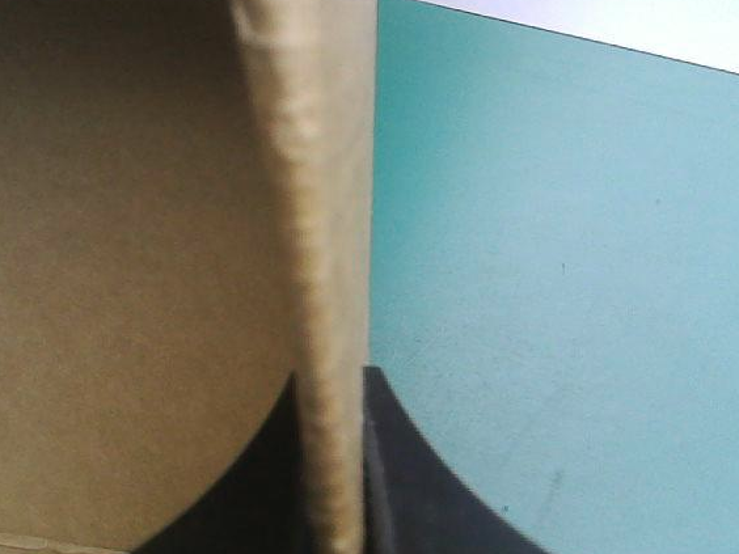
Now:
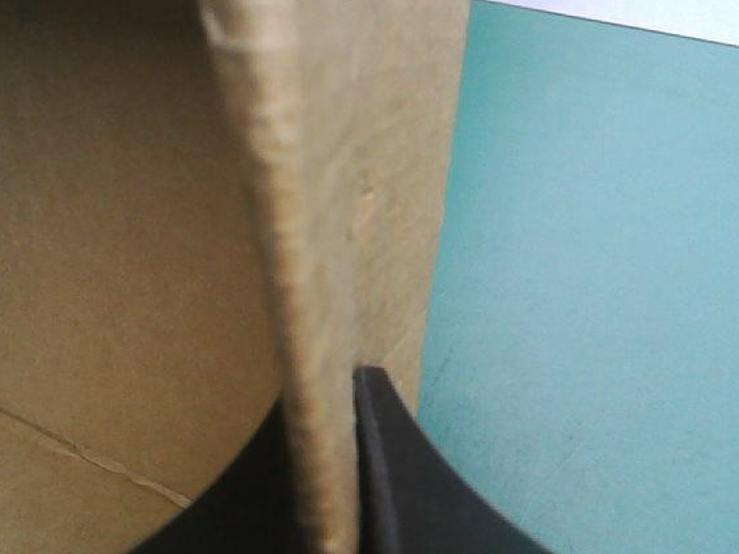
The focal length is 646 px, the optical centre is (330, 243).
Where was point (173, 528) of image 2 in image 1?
on the gripper
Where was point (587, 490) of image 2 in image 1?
[416, 374]
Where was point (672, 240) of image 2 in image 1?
[506, 188]
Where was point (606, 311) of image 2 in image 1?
[447, 241]
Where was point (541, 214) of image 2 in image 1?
[407, 167]
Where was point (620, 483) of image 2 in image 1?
[441, 369]
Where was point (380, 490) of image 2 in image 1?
on the gripper
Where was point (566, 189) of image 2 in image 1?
[429, 148]
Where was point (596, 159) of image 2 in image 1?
[456, 125]
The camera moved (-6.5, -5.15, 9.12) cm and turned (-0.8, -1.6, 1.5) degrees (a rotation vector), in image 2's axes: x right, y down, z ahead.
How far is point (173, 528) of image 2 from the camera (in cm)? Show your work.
Same point in image 1: it moves with the camera, so can't triangulate
Estimated depth ≈ 7.0 cm
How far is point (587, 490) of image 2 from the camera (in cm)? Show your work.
Same point in image 1: (416, 374)
Lens distortion: small
Corrected for the turn = (416, 374) rotated by (0.8, 1.6, -1.5) degrees = (437, 363)
Disparity in x = 437 - 587 = -150 px
Pixels from centre = 437 - 330 = 107 px
Depth = (focal length × move right - pixels from centre × move ahead) / disparity = (646 × (-6.5) - 107 × 9.12) / (-150) = (-4199 - 975.84) / (-150) = -5174.84 / (-150) = 34.5 cm
